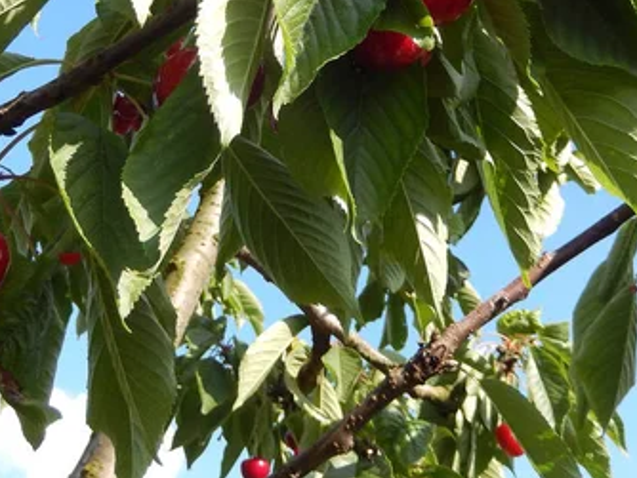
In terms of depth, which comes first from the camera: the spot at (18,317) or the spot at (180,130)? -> The closer one is the spot at (180,130).
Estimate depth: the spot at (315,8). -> I'd say 0.363 meters.
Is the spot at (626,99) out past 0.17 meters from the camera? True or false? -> True.
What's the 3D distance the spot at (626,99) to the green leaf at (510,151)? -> That's roughly 0.040 meters.
